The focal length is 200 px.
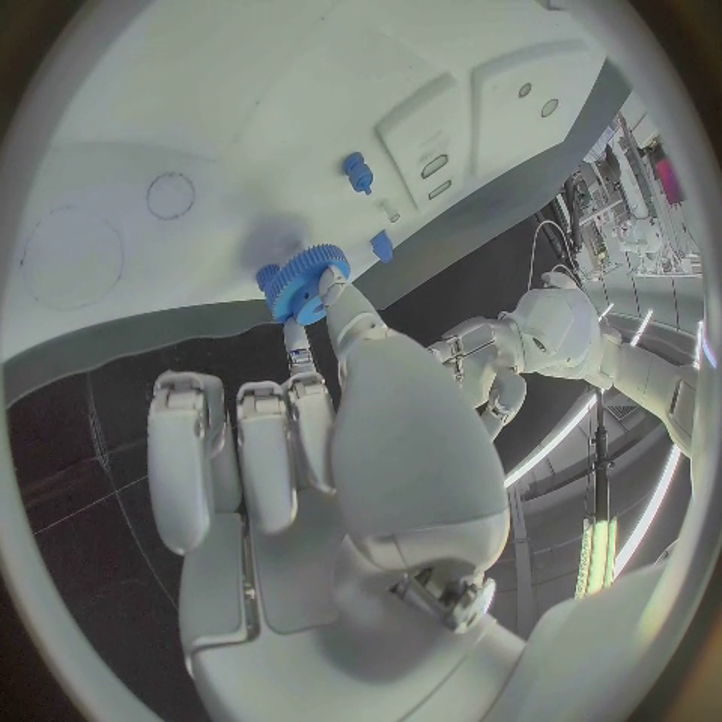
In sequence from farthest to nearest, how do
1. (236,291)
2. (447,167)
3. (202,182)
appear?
(236,291) > (447,167) > (202,182)

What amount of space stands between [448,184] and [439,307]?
560 millimetres

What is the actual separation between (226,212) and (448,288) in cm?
69.0

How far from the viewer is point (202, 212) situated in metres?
0.077

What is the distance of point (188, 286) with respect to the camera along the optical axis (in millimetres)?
115

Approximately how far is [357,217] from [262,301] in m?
0.126

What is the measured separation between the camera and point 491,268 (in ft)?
1.859

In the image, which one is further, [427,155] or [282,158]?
[427,155]

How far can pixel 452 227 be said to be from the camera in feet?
0.936

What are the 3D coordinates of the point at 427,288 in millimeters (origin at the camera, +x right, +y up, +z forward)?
(255, 202, 664)

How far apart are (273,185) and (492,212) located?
0.383 m

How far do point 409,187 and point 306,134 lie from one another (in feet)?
0.317

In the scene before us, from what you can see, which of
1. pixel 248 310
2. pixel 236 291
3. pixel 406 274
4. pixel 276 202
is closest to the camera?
pixel 276 202

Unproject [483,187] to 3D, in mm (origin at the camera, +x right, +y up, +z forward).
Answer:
(160, 173, 188)

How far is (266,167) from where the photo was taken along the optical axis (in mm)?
79

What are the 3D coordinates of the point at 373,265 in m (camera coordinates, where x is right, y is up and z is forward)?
(0.029, 0.113, 0.288)

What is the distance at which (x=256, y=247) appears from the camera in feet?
0.423

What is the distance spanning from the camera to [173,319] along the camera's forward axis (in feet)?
0.438

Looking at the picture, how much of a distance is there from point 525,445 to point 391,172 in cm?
136.3

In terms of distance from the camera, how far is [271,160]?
0.251 feet

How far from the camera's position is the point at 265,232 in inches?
4.76

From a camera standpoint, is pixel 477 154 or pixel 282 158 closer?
pixel 282 158

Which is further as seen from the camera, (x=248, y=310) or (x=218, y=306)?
(x=248, y=310)
